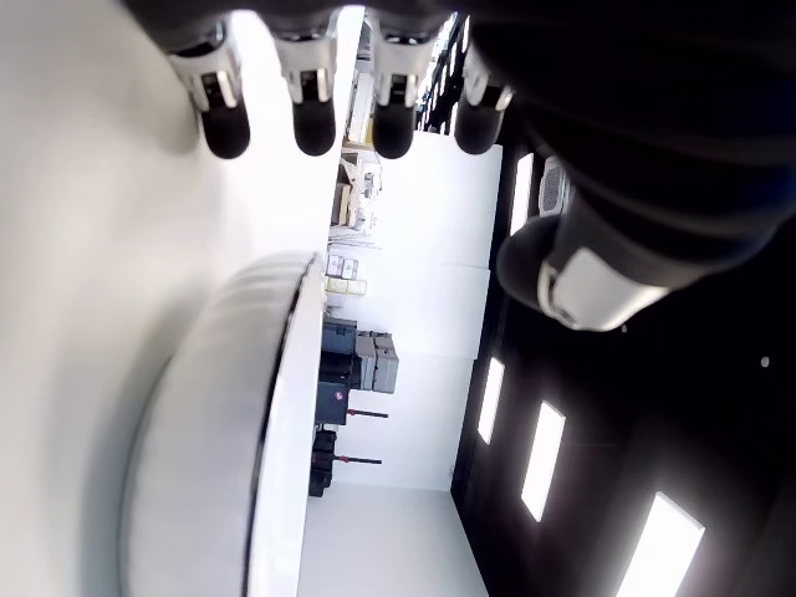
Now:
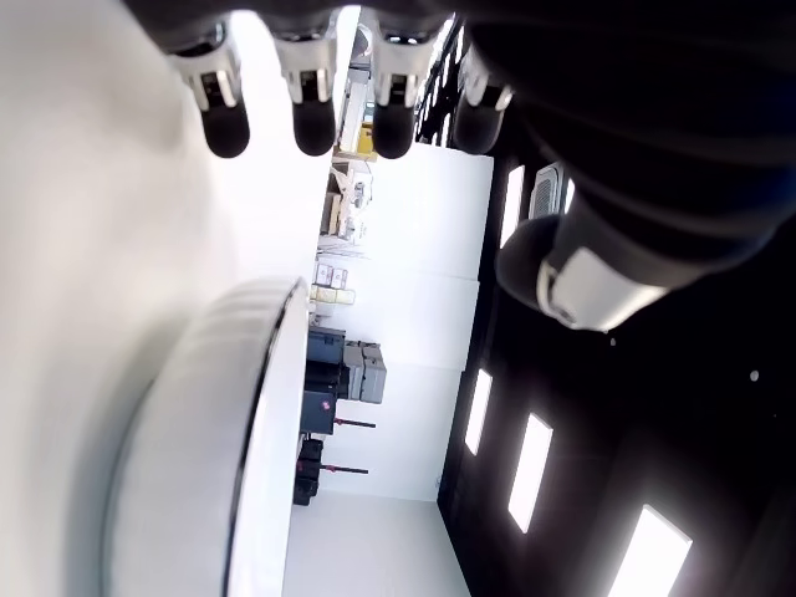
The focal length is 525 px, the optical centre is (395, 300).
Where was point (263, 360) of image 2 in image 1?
[283, 326]
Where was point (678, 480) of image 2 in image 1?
[690, 467]
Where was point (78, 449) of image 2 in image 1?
[96, 424]
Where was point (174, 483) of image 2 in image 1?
[194, 451]
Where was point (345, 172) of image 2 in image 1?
[354, 162]
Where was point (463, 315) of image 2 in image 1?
[474, 304]
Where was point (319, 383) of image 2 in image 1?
[331, 374]
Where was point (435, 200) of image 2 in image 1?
[445, 190]
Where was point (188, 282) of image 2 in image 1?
[204, 262]
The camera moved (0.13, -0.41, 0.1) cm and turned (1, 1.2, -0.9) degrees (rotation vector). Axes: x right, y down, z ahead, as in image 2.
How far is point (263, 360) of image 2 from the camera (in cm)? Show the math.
In image 1: (283, 326)
Lens distortion: small
Corrected for the turn = (283, 326) rotated by (-1, -1.2, 0.9) degrees = (271, 333)
Shift in y = 333 - 360 = -27 px
Pixels from centre = 333 - 300 = 33 px
Depth = (focal length · move down - pixels from centre · move ahead) / shift = (525 · (-0.41) - 33 · 0.1) / (-27) = (-215.25 - 3.3) / (-27) = -218.55 / (-27) = 8.1 cm
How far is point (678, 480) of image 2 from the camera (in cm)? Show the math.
In image 1: (690, 467)
Lens distortion: too large to triangulate
Depth by eye ≈ 201.3 cm
